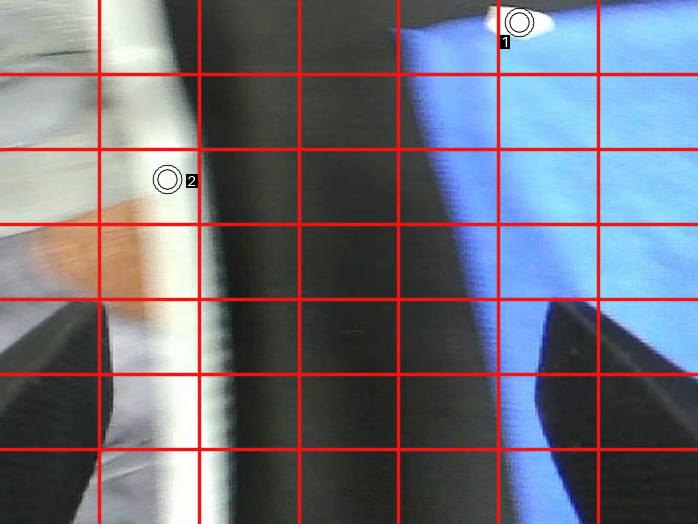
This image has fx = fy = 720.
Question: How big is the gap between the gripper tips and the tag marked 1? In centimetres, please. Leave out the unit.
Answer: 36.3

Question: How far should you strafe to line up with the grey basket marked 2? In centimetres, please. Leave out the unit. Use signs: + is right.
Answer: -5.7

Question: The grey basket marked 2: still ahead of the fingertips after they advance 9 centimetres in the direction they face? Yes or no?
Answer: Yes.

